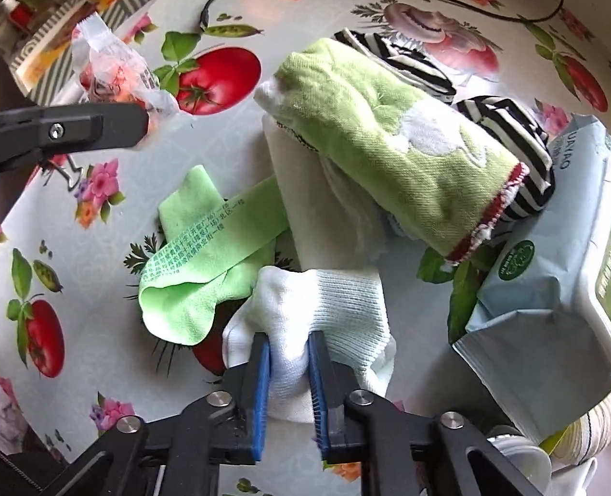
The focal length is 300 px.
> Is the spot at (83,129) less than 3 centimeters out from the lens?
no
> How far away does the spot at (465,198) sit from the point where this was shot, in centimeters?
9.3
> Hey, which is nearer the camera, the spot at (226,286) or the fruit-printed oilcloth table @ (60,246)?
spot at (226,286)
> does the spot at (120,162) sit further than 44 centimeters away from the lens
no
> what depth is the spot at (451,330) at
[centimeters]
14.2
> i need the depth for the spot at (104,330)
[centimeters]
16.4
